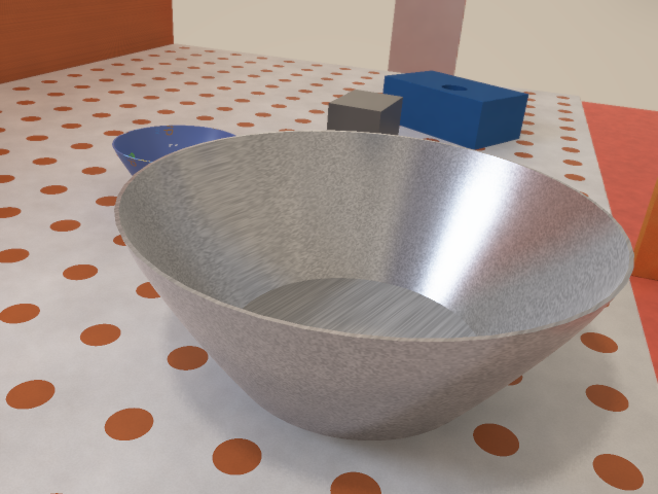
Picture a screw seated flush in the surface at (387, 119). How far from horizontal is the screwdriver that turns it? 0°
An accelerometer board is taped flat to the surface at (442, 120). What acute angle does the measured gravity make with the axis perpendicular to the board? 90°
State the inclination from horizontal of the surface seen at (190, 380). 0°
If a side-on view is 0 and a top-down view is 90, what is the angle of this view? 26°
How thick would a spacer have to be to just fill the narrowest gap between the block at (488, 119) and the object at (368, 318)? 30 centimetres
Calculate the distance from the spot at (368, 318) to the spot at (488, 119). 40 centimetres
